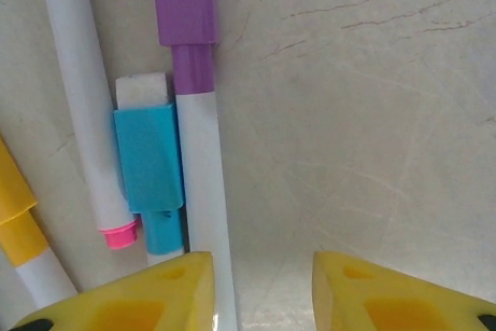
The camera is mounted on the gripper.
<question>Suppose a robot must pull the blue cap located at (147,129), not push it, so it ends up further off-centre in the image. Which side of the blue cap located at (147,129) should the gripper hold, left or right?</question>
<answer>Left.</answer>
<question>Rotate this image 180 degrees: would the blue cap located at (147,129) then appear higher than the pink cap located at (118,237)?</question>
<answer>No.</answer>
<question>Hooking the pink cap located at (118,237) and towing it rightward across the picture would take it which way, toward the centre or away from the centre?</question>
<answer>Toward the centre.</answer>
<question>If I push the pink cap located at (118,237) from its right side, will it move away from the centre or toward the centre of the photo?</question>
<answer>Away from the centre.</answer>
